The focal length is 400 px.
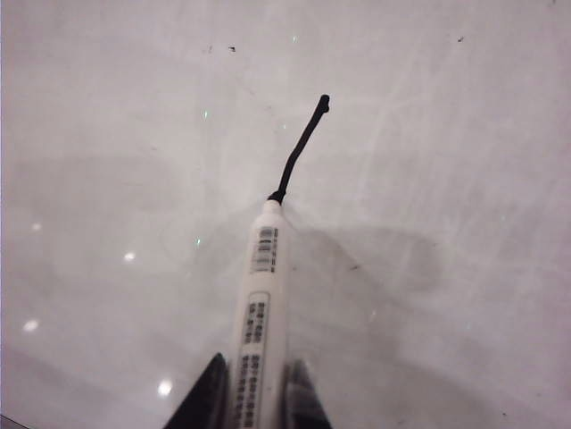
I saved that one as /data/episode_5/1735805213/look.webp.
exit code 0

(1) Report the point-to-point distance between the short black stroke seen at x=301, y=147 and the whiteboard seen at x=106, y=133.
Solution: The distance separating the short black stroke seen at x=301, y=147 and the whiteboard seen at x=106, y=133 is roughly 9.2 cm.
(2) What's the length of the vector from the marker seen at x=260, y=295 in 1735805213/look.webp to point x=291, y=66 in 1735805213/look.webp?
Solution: The distance of the marker seen at x=260, y=295 in 1735805213/look.webp from point x=291, y=66 in 1735805213/look.webp is about 8.7 cm.
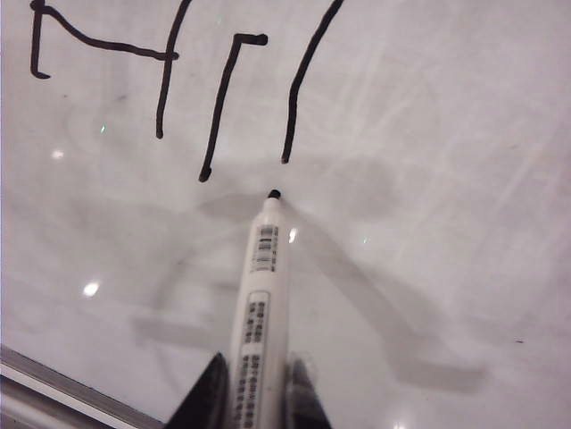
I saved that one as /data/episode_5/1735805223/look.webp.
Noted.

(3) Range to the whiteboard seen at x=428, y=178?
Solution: From the viewpoint of this photo, the whiteboard seen at x=428, y=178 is 15.4 cm away.
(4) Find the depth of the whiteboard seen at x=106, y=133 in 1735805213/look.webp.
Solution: From where the picture was taken, the whiteboard seen at x=106, y=133 in 1735805213/look.webp is about 18.6 cm away.
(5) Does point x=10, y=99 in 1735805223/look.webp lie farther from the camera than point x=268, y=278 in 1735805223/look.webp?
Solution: Yep
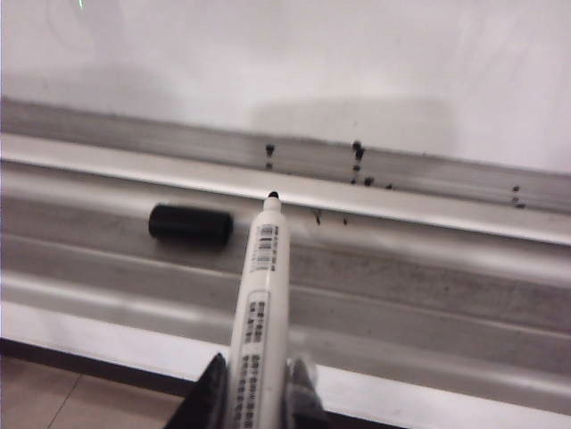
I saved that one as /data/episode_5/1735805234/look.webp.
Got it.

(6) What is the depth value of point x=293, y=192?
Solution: The photo places point x=293, y=192 at a depth of 17.8 cm.
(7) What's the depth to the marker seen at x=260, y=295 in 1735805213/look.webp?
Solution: Along the camera's viewing axis, the marker seen at x=260, y=295 in 1735805213/look.webp is 11.4 cm out.
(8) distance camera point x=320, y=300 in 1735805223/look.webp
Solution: Point x=320, y=300 in 1735805223/look.webp is at a depth of 19.6 cm.
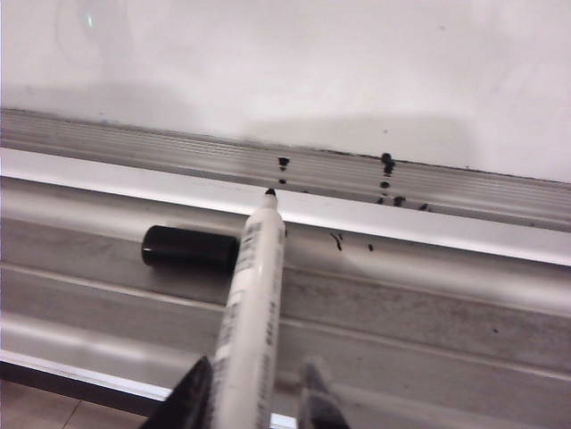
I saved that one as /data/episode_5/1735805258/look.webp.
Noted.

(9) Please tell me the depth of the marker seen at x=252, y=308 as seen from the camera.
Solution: The depth at the marker seen at x=252, y=308 is 9.6 cm.
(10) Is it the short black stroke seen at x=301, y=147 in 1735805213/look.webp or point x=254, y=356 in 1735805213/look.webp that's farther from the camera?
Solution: Of the short black stroke seen at x=301, y=147 in 1735805213/look.webp and point x=254, y=356 in 1735805213/look.webp, the more remote from the camera is the short black stroke seen at x=301, y=147 in 1735805213/look.webp.
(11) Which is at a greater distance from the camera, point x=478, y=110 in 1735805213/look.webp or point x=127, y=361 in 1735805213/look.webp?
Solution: Between point x=478, y=110 in 1735805213/look.webp and point x=127, y=361 in 1735805213/look.webp, the more distant from the lens is point x=127, y=361 in 1735805213/look.webp.
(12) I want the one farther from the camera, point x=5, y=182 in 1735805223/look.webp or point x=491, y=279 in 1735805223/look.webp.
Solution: Seen from the camera, of point x=5, y=182 in 1735805223/look.webp and point x=491, y=279 in 1735805223/look.webp the further one is point x=5, y=182 in 1735805223/look.webp.
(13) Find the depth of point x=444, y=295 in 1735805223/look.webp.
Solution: The range from the camera to point x=444, y=295 in 1735805223/look.webp is 17.8 cm.
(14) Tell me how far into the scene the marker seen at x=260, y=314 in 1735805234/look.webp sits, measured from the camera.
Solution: The distance between the lens and the marker seen at x=260, y=314 in 1735805234/look.webp is 10.8 cm.
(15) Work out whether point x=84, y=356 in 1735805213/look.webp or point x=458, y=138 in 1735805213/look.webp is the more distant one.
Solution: When point x=84, y=356 in 1735805213/look.webp and point x=458, y=138 in 1735805213/look.webp are compared by camera distance, the farther is point x=84, y=356 in 1735805213/look.webp.
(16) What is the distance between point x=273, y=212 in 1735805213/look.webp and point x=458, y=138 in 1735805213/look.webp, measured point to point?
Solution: distance from point x=273, y=212 in 1735805213/look.webp to point x=458, y=138 in 1735805213/look.webp is roughly 7.2 cm
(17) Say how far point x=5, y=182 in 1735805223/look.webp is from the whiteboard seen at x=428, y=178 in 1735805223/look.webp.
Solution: In the real scene, point x=5, y=182 in 1735805223/look.webp and the whiteboard seen at x=428, y=178 in 1735805223/look.webp are separated by 20.3 cm, point to point.
